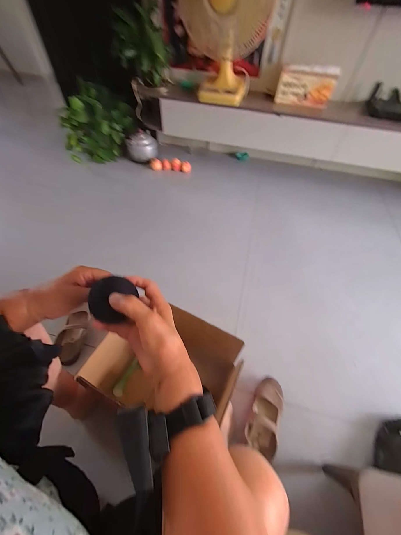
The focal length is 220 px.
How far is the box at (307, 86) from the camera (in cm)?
114.4
